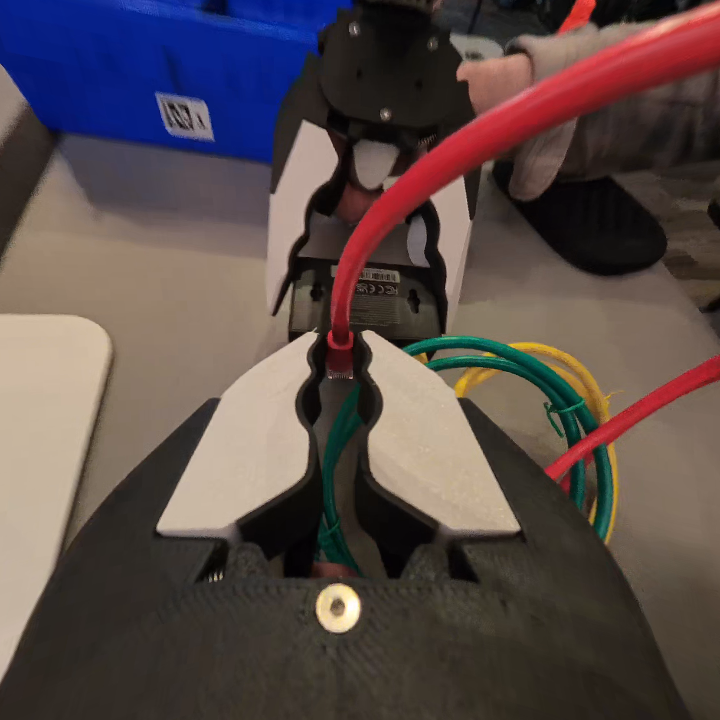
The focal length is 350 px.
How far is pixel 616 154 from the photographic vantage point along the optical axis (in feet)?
1.144

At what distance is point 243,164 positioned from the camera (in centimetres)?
33.3

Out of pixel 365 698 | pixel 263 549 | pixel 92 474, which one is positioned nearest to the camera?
pixel 365 698

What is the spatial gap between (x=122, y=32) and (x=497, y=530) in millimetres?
376

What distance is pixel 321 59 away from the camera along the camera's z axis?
0.586 ft

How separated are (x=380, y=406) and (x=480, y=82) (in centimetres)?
29.4

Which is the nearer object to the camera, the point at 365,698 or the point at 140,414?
the point at 365,698

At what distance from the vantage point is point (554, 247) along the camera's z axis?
0.348m

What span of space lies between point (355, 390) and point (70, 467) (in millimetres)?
156

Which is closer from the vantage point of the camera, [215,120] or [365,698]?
[365,698]

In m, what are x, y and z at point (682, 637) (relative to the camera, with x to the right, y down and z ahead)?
(0.172, 0.149, 0.196)

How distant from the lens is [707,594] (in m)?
0.210

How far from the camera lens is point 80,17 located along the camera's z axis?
0.237 m

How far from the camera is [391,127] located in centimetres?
18.9

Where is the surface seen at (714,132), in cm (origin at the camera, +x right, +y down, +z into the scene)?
(32.0, -20.6, 34.2)

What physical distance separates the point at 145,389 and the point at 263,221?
0.565 feet

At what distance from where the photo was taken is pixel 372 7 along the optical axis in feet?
0.583
